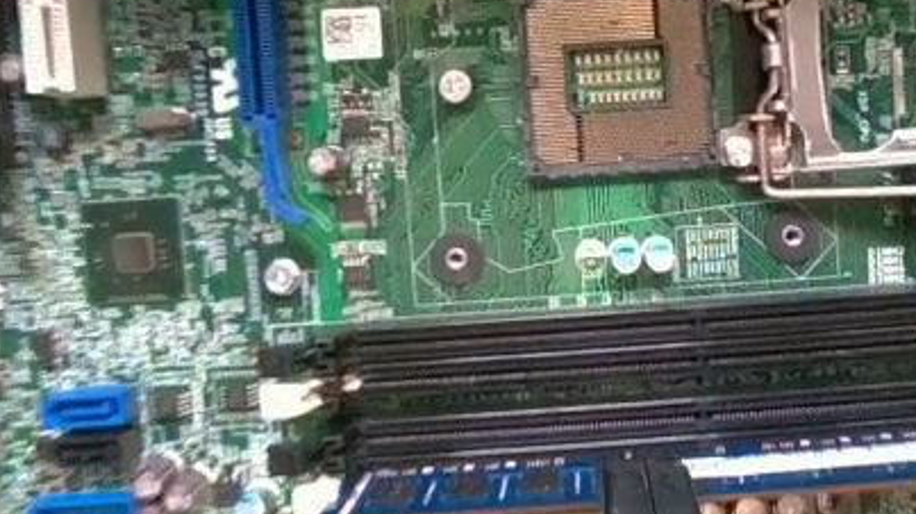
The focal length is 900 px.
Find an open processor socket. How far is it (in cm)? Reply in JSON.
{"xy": [617, 76], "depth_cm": 19.9}
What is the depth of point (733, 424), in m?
0.20
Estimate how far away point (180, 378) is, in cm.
20.2
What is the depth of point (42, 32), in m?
0.18
